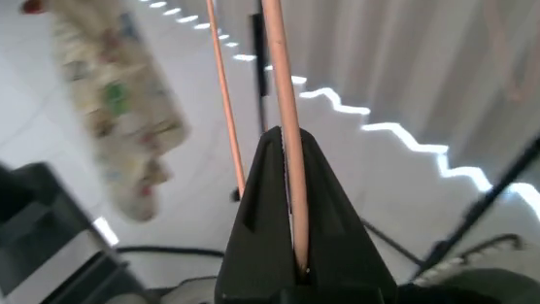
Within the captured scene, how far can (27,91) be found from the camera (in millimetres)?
1839

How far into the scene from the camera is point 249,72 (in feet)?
6.057

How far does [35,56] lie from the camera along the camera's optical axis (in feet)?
6.770

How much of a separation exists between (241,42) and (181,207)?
1172mm

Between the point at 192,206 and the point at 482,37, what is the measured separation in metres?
1.239

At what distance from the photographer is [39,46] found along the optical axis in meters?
2.143

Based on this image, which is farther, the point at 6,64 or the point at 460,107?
the point at 6,64

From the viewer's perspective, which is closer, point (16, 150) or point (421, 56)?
point (421, 56)

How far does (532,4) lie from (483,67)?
0.802 feet

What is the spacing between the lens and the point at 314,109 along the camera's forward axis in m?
1.637

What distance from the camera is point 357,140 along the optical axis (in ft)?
4.941

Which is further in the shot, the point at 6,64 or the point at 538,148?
the point at 6,64

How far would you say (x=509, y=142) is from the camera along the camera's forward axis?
123.6cm

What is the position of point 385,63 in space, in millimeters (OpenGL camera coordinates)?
(507, 390, -1385)

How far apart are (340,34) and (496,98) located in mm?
682

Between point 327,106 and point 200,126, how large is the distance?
26.37 inches

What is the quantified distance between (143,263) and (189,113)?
31.89 inches

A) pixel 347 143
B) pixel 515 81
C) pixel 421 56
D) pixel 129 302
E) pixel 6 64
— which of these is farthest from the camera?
pixel 6 64

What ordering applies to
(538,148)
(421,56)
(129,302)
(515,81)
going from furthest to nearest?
(421,56) → (515,81) → (538,148) → (129,302)

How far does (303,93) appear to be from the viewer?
5.571 ft

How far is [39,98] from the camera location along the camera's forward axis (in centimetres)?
178.4

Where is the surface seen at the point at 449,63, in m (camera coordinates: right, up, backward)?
(0.677, 0.334, -1.189)

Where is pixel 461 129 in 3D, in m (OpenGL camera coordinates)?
(0.809, 0.094, -1.337)
